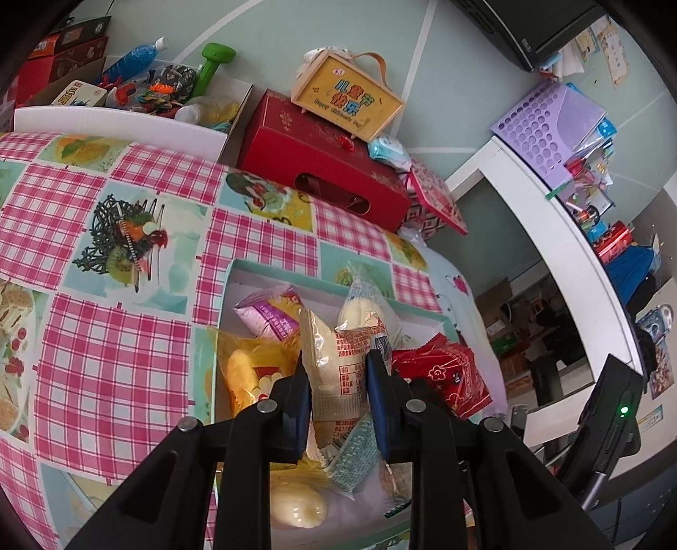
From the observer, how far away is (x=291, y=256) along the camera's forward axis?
0.854 feet

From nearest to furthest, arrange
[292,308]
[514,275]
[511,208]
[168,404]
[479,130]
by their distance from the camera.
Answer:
1. [168,404]
2. [292,308]
3. [511,208]
4. [479,130]
5. [514,275]

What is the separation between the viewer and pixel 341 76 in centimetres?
35.8

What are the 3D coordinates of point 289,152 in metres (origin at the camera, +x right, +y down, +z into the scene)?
(-0.070, -0.205, 0.339)

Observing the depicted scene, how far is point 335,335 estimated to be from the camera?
110mm

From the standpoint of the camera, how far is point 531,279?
1342 millimetres

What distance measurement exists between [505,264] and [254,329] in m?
1.481

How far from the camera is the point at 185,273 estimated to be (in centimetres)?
18.5

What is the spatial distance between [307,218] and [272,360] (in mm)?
204

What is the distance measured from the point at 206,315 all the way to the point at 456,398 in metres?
0.193

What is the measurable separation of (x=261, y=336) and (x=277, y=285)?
59 millimetres

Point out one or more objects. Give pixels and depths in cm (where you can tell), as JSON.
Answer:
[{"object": "tan bag", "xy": [337, 360], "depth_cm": 10.8}, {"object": "yellow bag", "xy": [246, 364], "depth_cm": 12.9}, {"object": "worktop", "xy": [106, 339]}, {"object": "purple-and-white bag", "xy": [267, 317], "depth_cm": 17.1}, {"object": "tray", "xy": [243, 276], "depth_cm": 20.2}, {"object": "red box", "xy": [317, 169], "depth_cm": 37.4}]

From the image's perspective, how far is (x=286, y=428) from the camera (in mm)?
71

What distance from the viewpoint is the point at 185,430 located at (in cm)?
6.0

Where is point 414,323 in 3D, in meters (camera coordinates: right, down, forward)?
(0.098, 0.042, 0.318)

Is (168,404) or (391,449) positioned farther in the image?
(168,404)

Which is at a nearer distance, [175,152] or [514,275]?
[175,152]

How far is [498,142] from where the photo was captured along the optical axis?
0.514 metres
